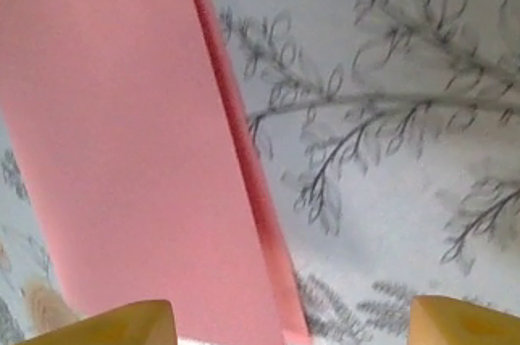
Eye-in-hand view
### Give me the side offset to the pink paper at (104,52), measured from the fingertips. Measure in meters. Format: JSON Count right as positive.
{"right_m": -0.044}

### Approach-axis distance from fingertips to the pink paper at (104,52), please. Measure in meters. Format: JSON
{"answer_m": 0.072}

